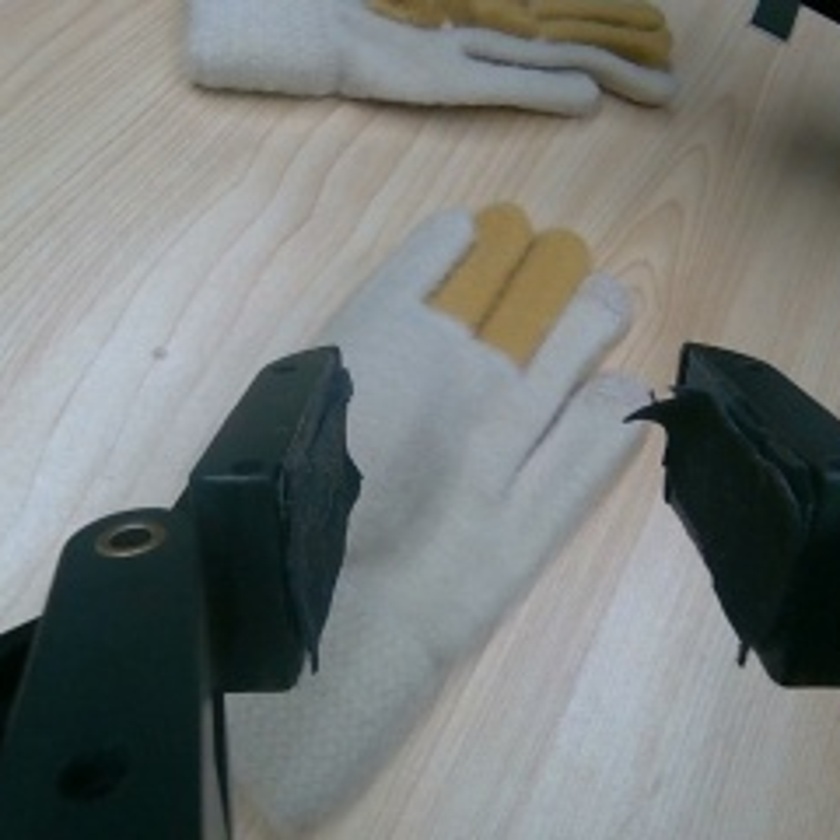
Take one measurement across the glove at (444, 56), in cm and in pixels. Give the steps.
Physical size ~ 19.5 cm
Endpoints: (191, 38), (669, 73)
Apparent size = sqrt((669 - 191)**2 + (73 - 38)**2) = 479 px
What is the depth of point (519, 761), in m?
0.192
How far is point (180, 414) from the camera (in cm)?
21.5
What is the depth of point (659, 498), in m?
0.236
